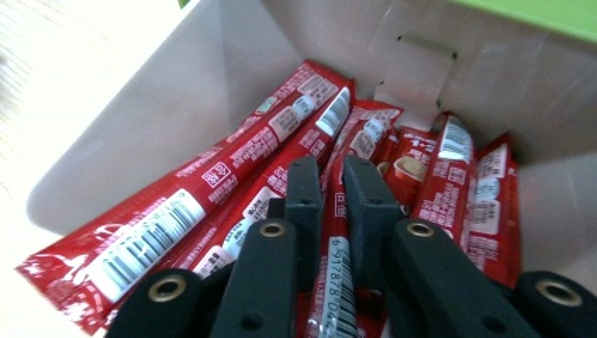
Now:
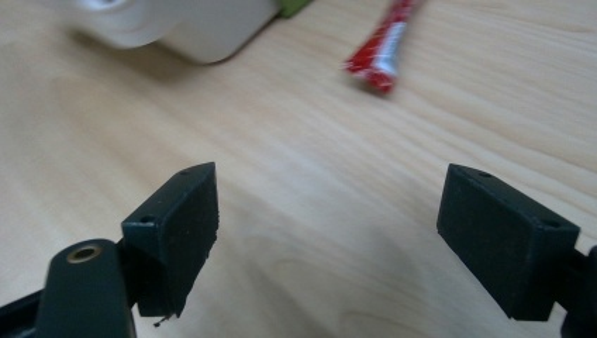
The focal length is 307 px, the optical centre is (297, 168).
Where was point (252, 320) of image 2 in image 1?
out of view
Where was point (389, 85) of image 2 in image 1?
out of view
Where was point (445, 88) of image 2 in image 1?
out of view
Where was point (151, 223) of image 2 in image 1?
on the gripper
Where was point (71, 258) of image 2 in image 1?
on the gripper
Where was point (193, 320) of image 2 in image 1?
out of view
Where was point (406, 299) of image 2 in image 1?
out of view
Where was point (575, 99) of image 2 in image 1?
out of view
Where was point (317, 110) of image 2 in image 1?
out of view
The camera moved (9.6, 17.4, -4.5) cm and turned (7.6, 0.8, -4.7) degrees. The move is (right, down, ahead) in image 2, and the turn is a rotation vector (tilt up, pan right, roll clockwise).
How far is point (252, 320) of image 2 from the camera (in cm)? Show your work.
Same point in image 1: out of view, so can't triangulate
Depth ≈ 10.5 cm
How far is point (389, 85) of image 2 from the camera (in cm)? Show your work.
Same point in image 1: out of view, so can't triangulate
Depth ≈ 15.2 cm
